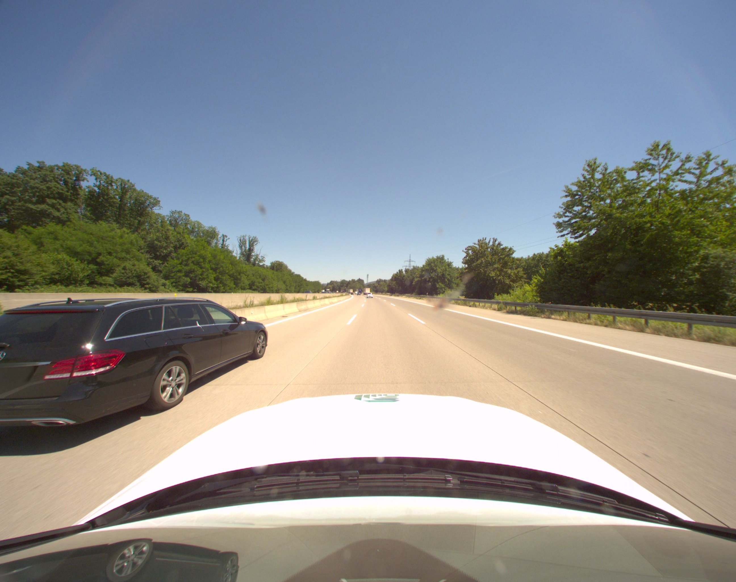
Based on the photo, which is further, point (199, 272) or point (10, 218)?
point (10, 218)

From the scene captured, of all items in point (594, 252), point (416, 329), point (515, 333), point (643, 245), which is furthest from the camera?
point (594, 252)

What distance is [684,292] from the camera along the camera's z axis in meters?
12.5

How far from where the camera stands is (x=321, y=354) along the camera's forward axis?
6898 millimetres

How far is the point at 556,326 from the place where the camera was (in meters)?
11.3

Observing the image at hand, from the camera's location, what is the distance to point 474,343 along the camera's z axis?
26.1ft

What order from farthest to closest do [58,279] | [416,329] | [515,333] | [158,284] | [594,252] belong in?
[158,284], [58,279], [594,252], [416,329], [515,333]

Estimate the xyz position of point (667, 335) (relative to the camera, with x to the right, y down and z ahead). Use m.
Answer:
(9.47, 1.46, 8.85)

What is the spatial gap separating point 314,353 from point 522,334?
278 inches

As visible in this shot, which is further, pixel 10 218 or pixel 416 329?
pixel 10 218

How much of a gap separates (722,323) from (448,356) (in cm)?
832

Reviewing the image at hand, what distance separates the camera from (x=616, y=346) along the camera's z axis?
7.32 metres

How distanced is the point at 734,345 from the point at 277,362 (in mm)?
11631

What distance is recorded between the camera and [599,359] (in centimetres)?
594

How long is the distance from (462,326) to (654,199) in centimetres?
1388

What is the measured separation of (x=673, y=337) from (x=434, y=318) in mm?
9194

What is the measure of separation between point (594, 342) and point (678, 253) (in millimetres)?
9739

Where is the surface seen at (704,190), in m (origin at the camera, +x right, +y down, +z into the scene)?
(15.99, -4.68, 13.28)

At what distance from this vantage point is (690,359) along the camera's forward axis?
19.2 ft

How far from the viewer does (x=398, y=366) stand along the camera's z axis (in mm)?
5659

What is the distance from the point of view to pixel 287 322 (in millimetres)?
14712

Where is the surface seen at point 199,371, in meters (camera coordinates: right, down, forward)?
(-2.79, 1.30, 4.42)

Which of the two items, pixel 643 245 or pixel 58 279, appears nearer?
pixel 643 245
